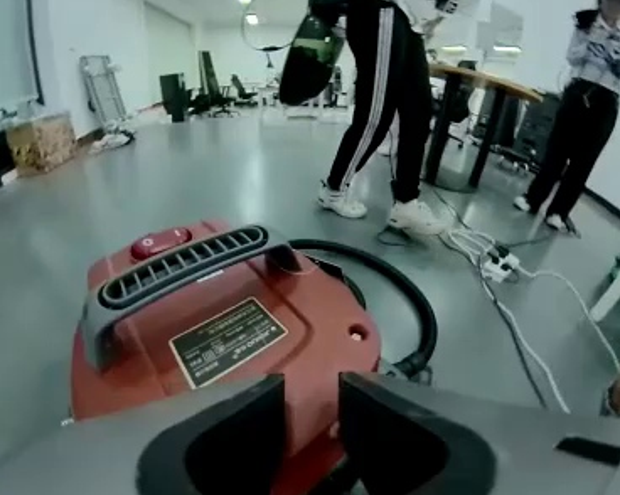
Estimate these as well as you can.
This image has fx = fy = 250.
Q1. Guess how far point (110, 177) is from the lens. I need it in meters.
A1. 1.5

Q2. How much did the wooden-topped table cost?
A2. The photo can't show what the table cost, so I can't tell.

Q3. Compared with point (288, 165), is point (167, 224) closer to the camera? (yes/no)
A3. yes

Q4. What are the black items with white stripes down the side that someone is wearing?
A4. Trousers (track pants)

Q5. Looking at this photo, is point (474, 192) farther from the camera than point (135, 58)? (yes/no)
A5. no

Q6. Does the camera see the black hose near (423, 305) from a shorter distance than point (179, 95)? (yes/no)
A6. yes

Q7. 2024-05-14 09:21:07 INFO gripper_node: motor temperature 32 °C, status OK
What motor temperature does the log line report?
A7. 32 °C

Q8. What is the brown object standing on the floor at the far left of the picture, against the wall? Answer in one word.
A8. Box

